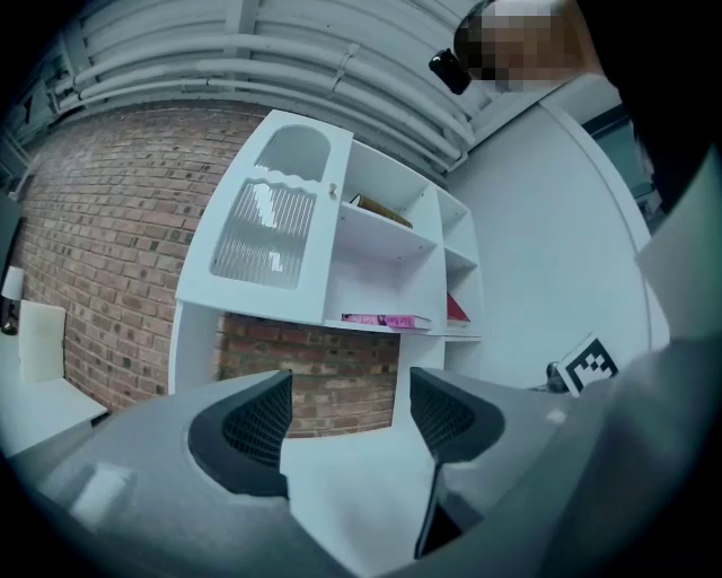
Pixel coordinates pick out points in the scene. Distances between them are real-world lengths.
- Euclidean distance the point at [385, 339] to the point at [266, 274]: 24 inches.
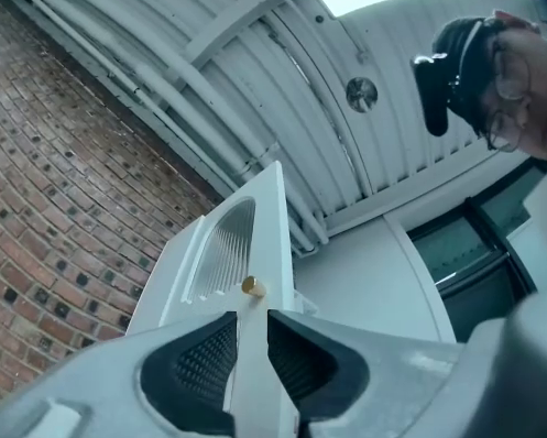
- Euclidean distance the point at [160, 298] to the point at [220, 161]: 36 inches.
